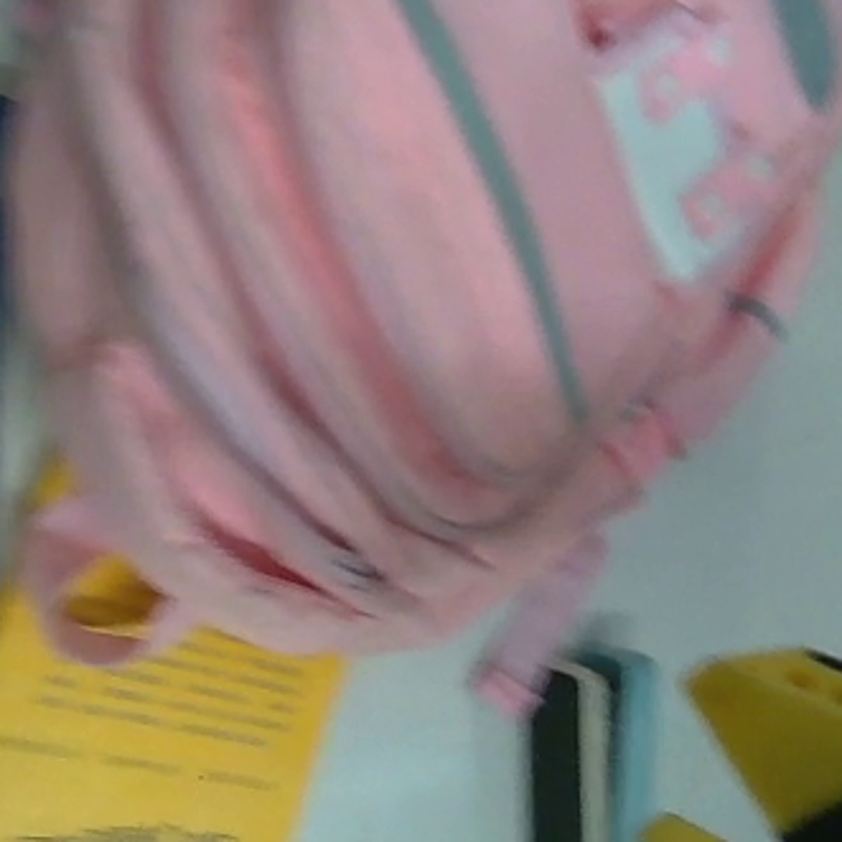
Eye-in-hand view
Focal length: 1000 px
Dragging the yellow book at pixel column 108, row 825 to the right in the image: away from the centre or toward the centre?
toward the centre
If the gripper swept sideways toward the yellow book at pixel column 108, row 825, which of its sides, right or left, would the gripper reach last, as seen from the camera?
left
